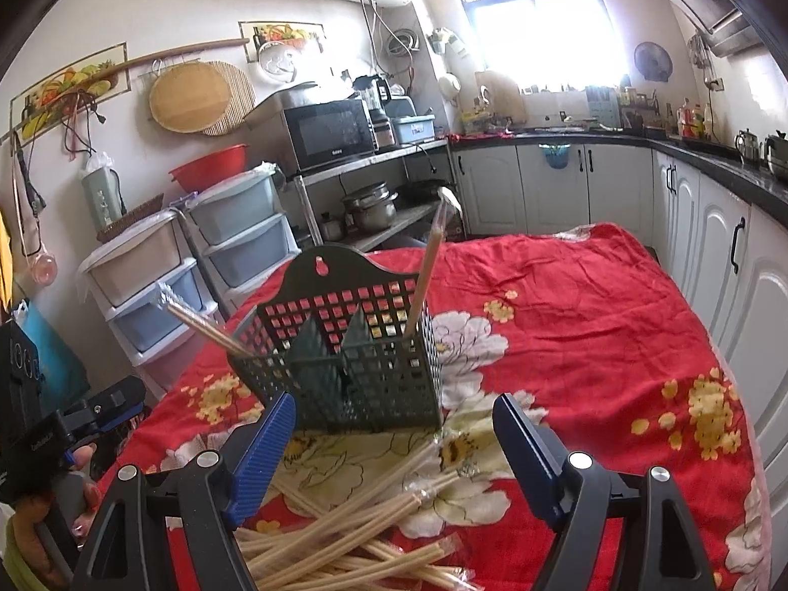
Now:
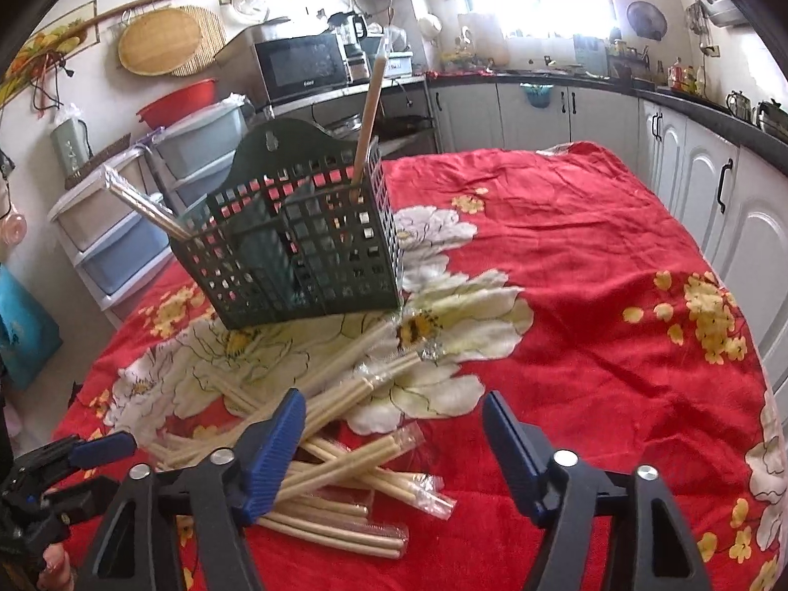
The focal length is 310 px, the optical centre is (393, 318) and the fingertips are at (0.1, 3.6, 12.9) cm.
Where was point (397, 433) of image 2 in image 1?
[442, 541]
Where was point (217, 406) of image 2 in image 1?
[278, 504]
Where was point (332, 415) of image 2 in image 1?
[388, 523]
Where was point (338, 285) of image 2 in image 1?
[387, 408]
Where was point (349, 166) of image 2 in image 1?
[396, 297]
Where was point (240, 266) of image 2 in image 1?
[298, 386]
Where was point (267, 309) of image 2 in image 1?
[320, 419]
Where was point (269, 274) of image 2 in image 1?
[325, 396]
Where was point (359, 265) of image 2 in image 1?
[406, 393]
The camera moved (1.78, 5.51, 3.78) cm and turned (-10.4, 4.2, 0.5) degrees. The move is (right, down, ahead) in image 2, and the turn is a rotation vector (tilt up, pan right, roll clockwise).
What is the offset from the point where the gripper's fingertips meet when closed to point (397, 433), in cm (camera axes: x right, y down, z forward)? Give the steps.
Match in image 1: (442, 541)
Lens distortion: too large to triangulate
Estimated depth ≈ 14.8 cm
Right of the camera ≈ 0.2 cm
Down from the camera ≈ 5.8 cm
Offset = (right, down, depth) − fingertips = (0.2, 5.8, 14.8) − (0.1, 3.6, 12.9) = (0.1, 2.2, 1.9) cm
Would the fingertips close on that exact spot? no
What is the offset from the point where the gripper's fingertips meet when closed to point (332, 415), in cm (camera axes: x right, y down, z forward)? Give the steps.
Match in image 1: (388, 523)
Lens distortion: too large to triangulate
Estimated depth ≈ 17.2 cm
Right of the camera ≈ -3.6 cm
Down from the camera ≈ 5.7 cm
Offset = (right, down, depth) − fingertips = (-3.6, 5.7, 17.2) − (0.1, 3.6, 12.9) = (-3.7, 2.1, 4.3) cm
Would the fingertips close on that exact spot? no
